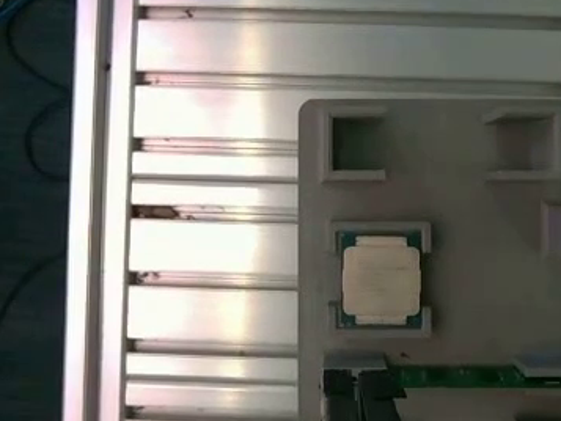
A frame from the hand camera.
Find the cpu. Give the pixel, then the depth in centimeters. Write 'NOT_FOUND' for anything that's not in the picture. [381, 278], 34.7 centimeters
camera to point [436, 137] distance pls 35.4 centimeters
